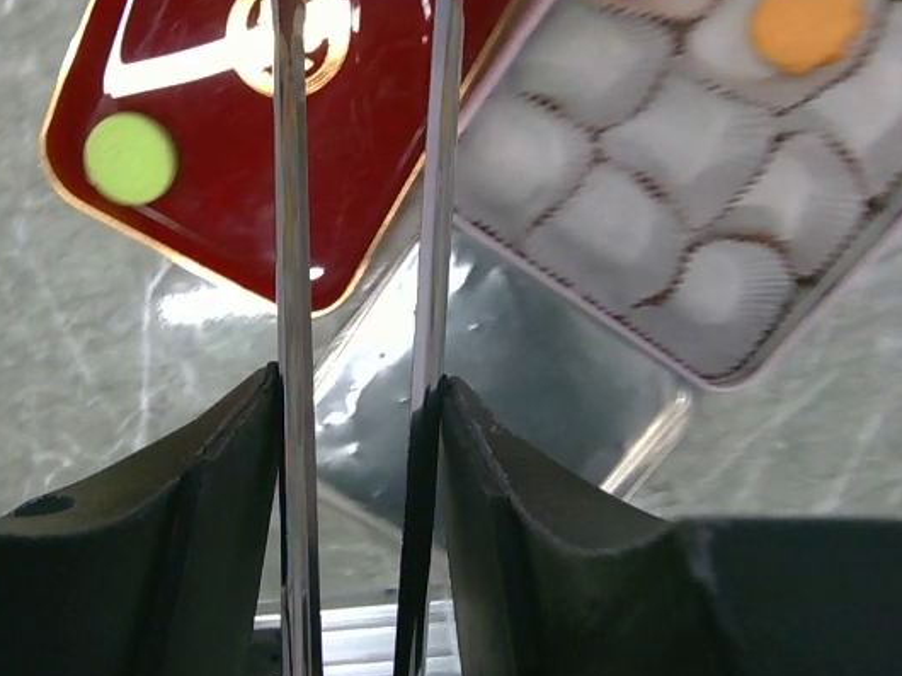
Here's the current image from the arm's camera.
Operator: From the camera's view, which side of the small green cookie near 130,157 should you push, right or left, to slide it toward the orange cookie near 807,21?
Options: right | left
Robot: left
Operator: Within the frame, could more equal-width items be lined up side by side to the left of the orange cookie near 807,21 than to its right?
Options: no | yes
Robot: yes
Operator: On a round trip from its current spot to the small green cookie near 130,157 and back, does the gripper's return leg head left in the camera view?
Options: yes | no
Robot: no
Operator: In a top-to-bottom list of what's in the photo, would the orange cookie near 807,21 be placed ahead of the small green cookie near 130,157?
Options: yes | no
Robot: yes
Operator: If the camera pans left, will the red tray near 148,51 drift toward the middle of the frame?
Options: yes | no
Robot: yes
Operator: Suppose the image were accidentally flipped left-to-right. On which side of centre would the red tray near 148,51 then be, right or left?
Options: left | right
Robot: right
